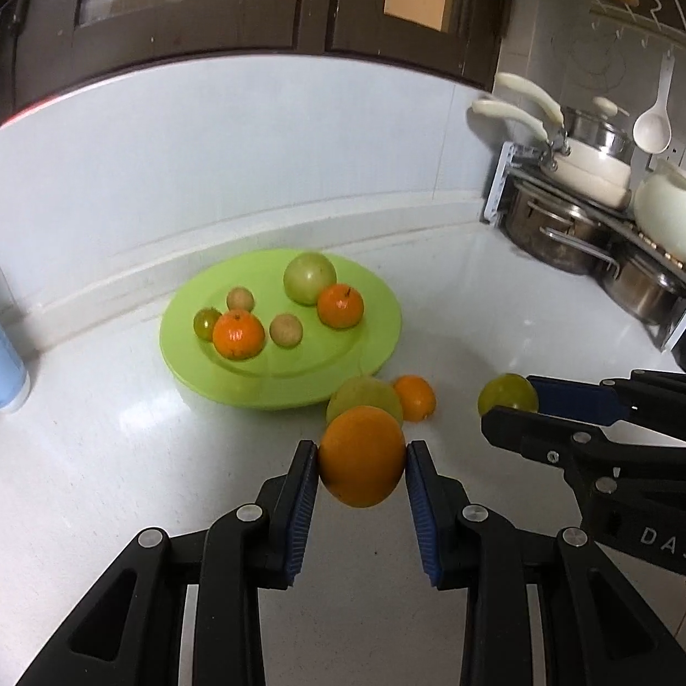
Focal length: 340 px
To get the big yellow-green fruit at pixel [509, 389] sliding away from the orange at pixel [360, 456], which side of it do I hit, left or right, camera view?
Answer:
left
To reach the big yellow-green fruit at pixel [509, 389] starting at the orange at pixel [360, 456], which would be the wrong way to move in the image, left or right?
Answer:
left
